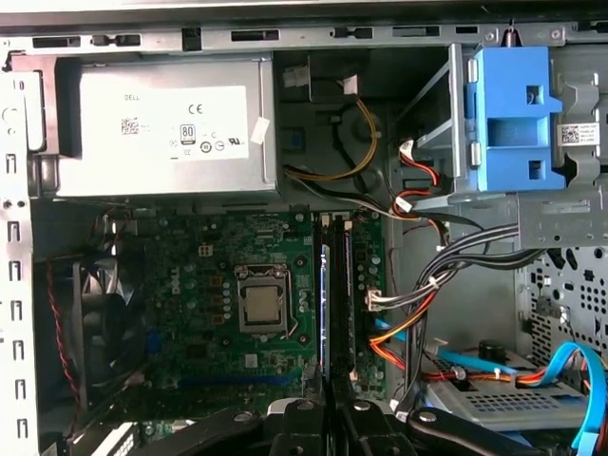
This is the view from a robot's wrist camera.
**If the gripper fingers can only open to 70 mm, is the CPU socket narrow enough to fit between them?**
yes

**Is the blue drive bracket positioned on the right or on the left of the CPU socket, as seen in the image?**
right

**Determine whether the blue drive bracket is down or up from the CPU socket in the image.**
up

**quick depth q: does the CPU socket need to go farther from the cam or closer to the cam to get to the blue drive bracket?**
closer

